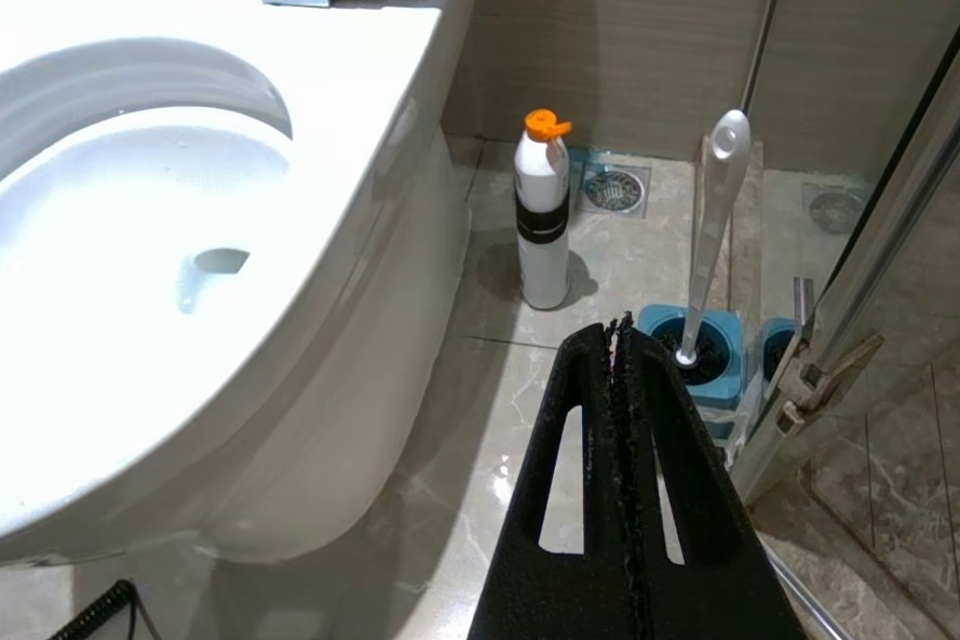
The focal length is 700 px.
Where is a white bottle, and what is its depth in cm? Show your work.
Position in the image: (540, 158)
Edges: (516, 208), (568, 209)
Apparent size = sqrt((568 - 516)^2 + (209 - 208)^2) = 52 px
Actual size: about 5.7 cm
Depth = focal length * actual size / apparent size = 700 * 5.7 / 52 = 76.7 cm
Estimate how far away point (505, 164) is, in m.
1.042
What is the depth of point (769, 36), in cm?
79.6
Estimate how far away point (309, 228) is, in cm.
43.8
